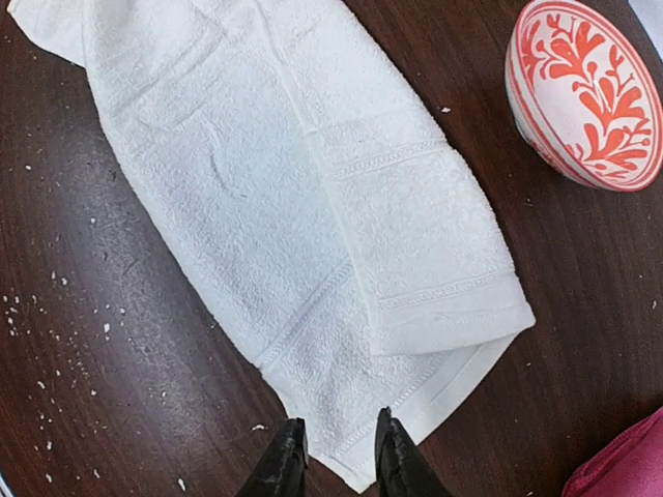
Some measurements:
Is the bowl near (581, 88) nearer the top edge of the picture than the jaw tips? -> Yes.
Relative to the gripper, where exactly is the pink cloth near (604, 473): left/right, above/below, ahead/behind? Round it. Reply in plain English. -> It's 8 inches to the right, 5 inches down and 1 inch forward.
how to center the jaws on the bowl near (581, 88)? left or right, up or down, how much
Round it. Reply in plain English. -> I'd say 6 inches to the right and 4 inches up.
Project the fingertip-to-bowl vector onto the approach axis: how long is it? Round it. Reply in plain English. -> 5 inches or so.
